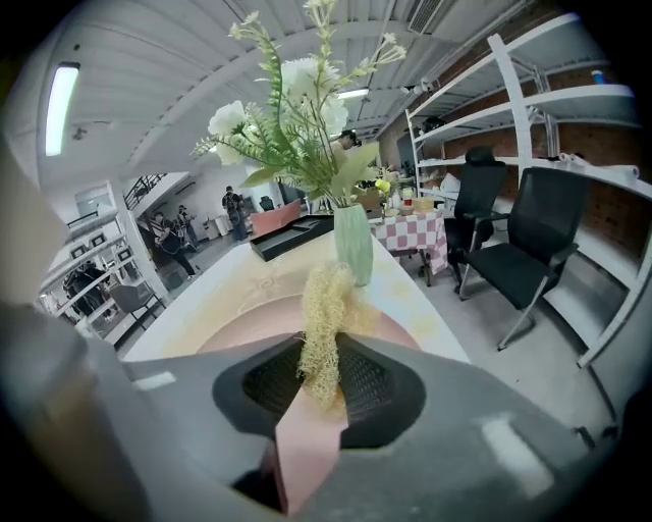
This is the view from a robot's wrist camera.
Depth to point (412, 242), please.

97.2 centimeters.

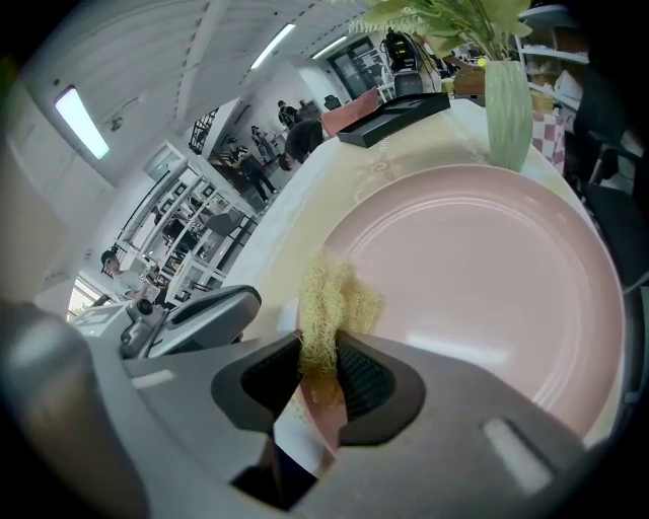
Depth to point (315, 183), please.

34.7 centimeters.

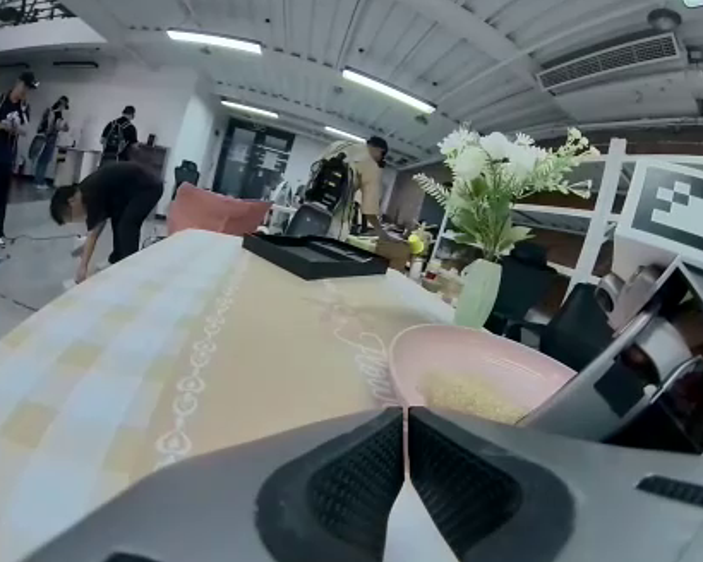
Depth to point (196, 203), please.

143.9 centimeters.

